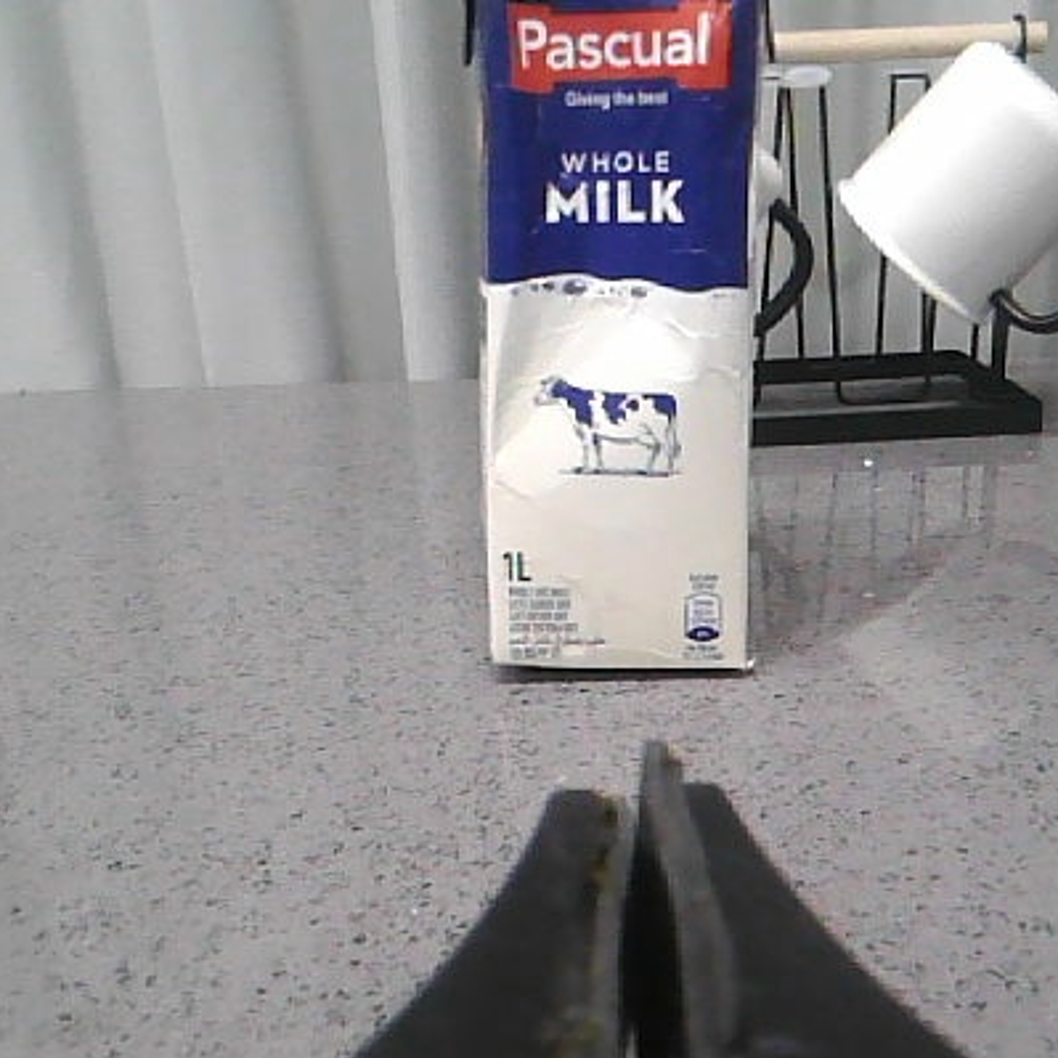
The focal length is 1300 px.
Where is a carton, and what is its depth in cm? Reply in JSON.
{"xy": [616, 104], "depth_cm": 32.3}
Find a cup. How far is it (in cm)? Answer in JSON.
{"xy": [993, 165], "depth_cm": 53.7}
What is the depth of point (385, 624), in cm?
42.6
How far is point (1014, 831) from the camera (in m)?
0.296
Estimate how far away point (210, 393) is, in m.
0.766
